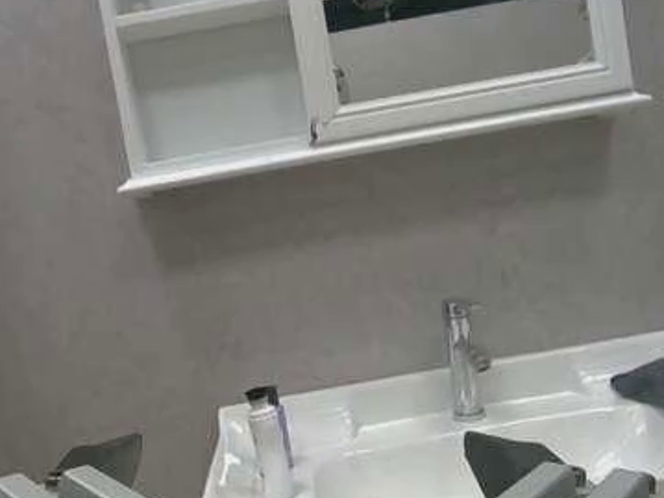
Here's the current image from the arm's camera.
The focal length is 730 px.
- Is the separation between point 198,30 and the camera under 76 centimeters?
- no
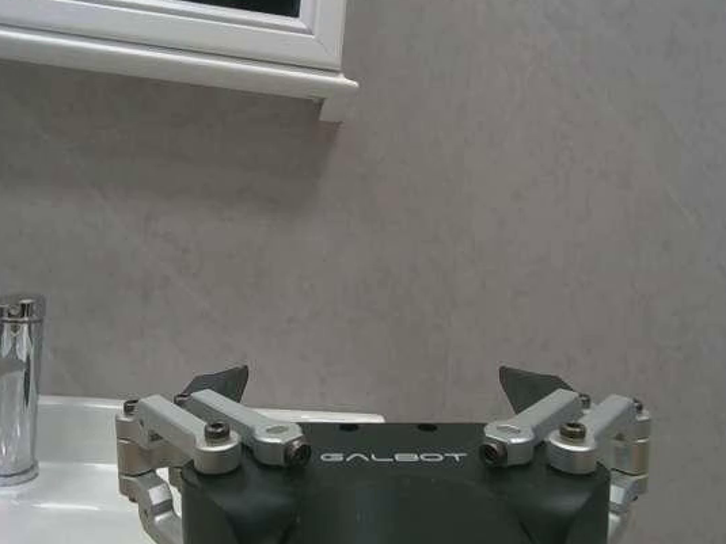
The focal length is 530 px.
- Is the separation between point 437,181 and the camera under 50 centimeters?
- no
